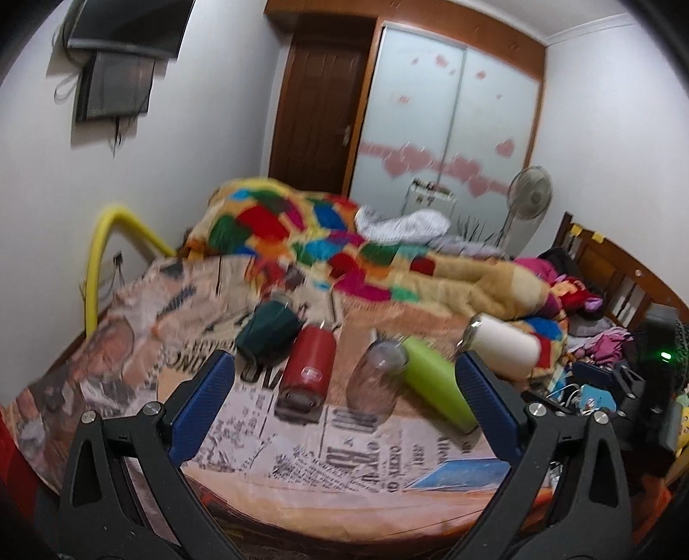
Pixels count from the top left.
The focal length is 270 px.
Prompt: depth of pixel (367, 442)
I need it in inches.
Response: roughly 11.0 inches

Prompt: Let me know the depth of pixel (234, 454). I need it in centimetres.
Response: roughly 23.4 centimetres

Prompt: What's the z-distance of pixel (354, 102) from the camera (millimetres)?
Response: roughly 2277 millimetres

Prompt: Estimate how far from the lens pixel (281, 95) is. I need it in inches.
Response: roughly 89.4 inches

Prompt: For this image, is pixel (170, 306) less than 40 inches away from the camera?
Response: yes

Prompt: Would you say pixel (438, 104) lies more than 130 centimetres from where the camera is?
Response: yes

